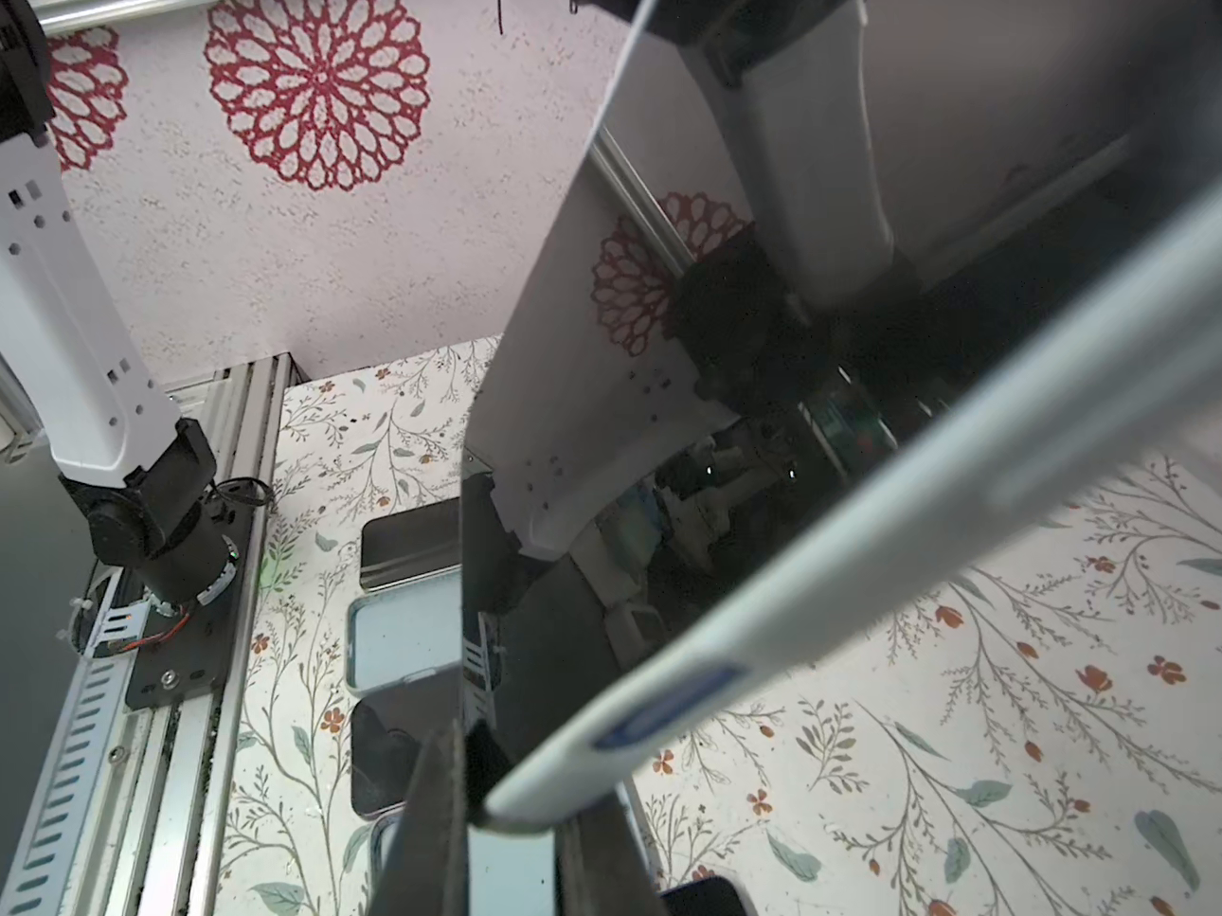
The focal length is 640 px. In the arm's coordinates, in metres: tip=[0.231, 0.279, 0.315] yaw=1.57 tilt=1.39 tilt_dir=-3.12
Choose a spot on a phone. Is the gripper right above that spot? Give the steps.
Phone: at (406, 709)
Spot straight below the gripper: below the picture
Offset right in the picture ≈ -0.106 m
Offset up in the picture ≈ 0.175 m
Picture right, in the arm's axes = (cos(yaw), sin(yaw)) = (cos(1.57), sin(1.57)) = (0.001, 1.000)
Picture up, in the arm's axes = (-sin(yaw), cos(yaw)) = (-1.000, 0.001)
Move = offset right · picture right + offset up · picture up = -0.106 · (0.001, 1.000) + 0.175 · (-1.000, 0.001) = (-0.175, -0.106) m
New position = tip + move = (0.231, 0.279) + (-0.175, -0.106) = (0.056, 0.173) m
Distance to move = √((-0.175)² + (-0.106)²) = 0.205 m
Lined up (within 0.02 m)? 0.205 ≥ 0.02, so no
